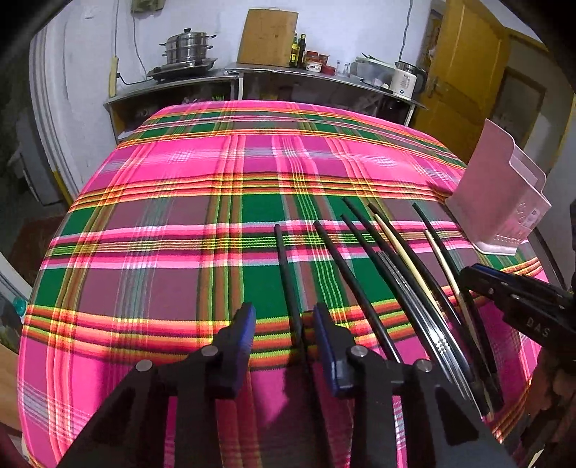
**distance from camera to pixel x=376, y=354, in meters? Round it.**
about 0.07m

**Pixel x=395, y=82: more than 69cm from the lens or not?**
yes

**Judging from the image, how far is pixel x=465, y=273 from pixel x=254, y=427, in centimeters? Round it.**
about 20cm

